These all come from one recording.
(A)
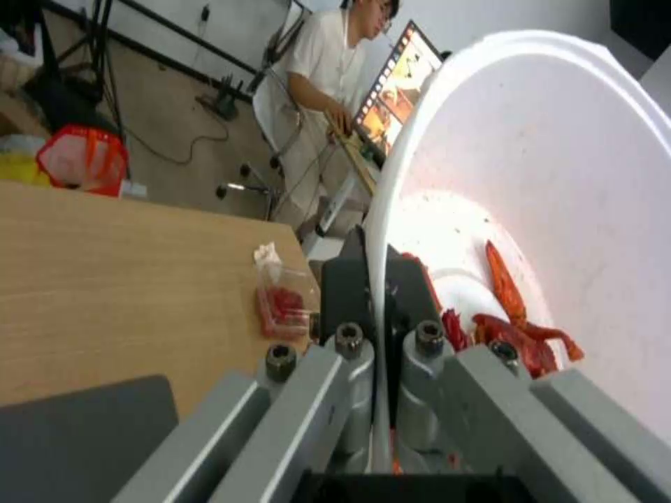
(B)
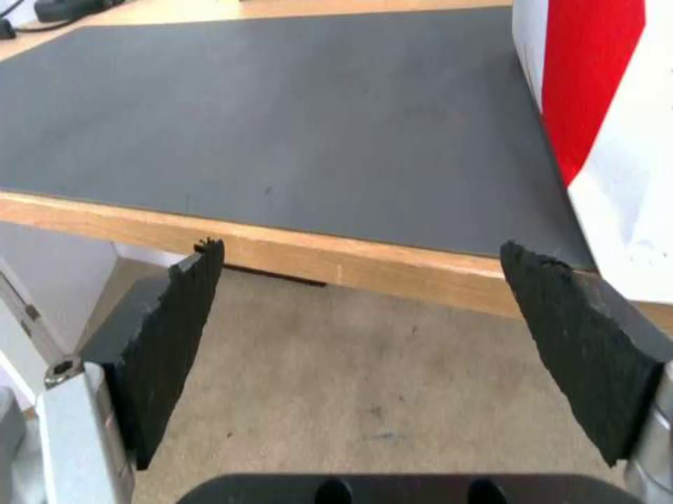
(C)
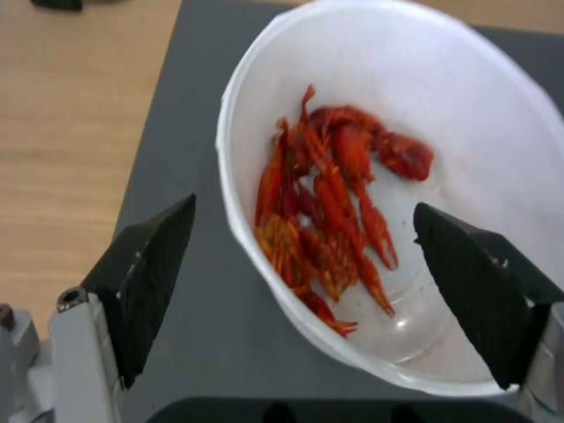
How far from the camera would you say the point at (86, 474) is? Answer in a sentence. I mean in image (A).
Relative to the camera, the point at (86, 474) sits at a depth of 0.36m.

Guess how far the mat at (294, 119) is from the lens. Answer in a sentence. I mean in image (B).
The range from the camera to the mat at (294, 119) is 0.32m.

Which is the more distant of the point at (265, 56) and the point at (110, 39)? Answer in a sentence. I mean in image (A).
Between the point at (110, 39) and the point at (265, 56), the one that lies farther from the camera is the point at (110, 39).

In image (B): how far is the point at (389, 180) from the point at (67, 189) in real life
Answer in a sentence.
The real-world distance between the point at (67, 189) and the point at (389, 180) is approximately 0.28m.

